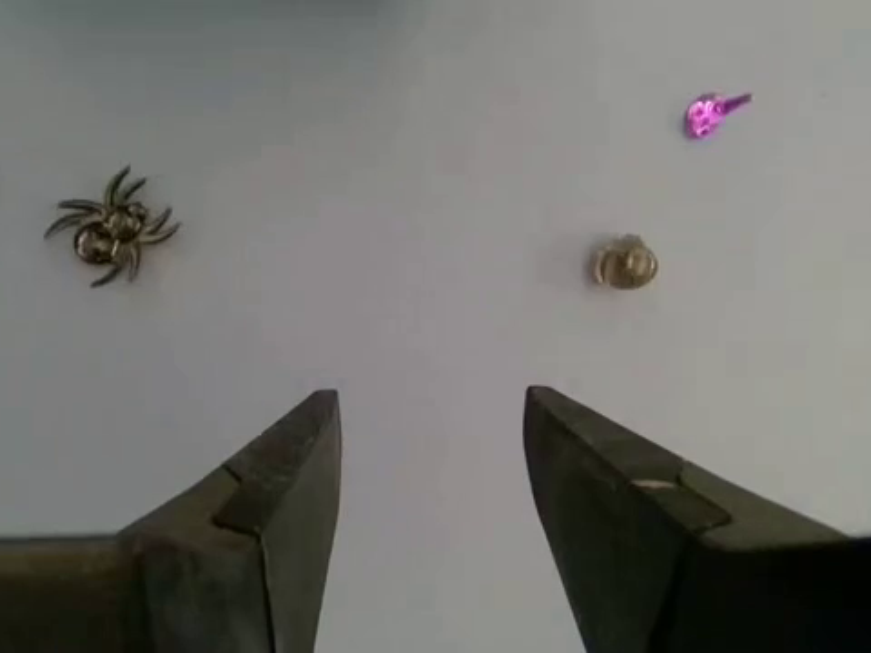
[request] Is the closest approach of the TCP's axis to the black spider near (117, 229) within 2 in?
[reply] nope
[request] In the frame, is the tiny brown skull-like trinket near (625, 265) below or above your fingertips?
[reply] above
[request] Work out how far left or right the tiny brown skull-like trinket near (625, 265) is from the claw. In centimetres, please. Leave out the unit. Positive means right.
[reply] +8.0
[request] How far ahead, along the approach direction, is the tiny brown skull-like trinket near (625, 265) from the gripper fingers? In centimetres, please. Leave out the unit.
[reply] 11.2
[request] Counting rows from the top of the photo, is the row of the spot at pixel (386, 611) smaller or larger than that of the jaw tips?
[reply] larger
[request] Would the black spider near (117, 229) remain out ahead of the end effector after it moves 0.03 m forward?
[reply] yep
